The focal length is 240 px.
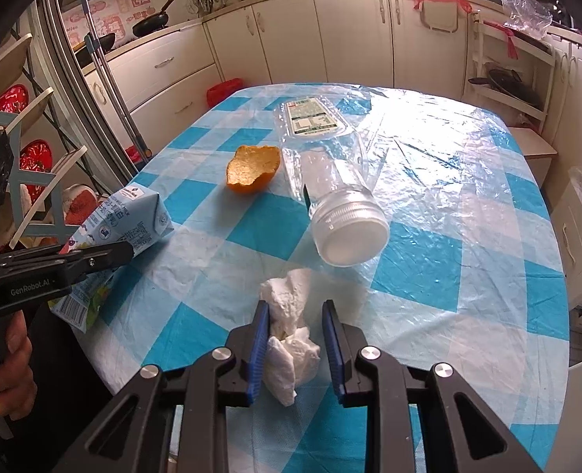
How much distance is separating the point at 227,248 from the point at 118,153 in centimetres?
65.7

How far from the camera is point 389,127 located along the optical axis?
0.242 m

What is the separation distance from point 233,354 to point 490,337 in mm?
134

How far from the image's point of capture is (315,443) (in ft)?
0.270

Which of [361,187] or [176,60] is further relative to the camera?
[176,60]

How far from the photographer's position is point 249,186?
18.8 centimetres

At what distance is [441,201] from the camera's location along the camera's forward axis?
161 mm

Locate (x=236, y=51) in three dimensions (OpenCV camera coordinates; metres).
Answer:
(-0.348, -1.165, 1.156)

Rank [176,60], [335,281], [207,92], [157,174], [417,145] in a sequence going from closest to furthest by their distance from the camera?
1. [335,281]
2. [417,145]
3. [157,174]
4. [176,60]
5. [207,92]

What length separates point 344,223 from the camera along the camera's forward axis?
109 millimetres

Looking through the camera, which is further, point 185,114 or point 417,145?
point 185,114

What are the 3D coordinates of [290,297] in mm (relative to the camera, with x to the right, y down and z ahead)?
(0, 31, 120)

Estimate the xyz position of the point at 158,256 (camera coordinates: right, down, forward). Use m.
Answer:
(-0.113, 0.016, 0.182)

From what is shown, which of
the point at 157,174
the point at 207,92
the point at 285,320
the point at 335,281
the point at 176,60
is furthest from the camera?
the point at 207,92

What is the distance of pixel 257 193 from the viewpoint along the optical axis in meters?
0.206

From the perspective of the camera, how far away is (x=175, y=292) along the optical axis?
15.6 cm

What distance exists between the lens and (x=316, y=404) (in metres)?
0.096

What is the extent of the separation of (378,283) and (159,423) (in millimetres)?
127

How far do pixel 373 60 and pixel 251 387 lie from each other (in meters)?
1.339

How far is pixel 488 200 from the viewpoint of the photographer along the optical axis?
15.1 cm

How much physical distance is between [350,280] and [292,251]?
0.043 meters

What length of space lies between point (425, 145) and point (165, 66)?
4.698ft

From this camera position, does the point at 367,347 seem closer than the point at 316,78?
Yes
